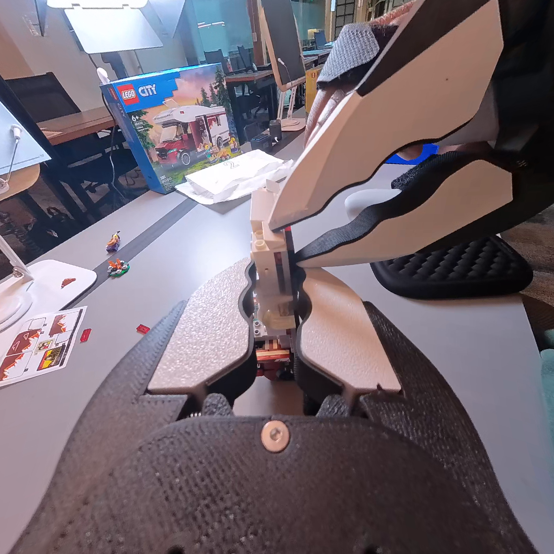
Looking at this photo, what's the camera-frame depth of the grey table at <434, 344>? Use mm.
248
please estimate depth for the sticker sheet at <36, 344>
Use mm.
299
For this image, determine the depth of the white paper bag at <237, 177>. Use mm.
550
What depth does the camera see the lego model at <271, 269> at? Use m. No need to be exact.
0.11
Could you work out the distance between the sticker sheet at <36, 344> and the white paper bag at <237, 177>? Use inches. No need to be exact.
18
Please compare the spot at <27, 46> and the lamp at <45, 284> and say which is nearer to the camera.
lamp at <45, 284>
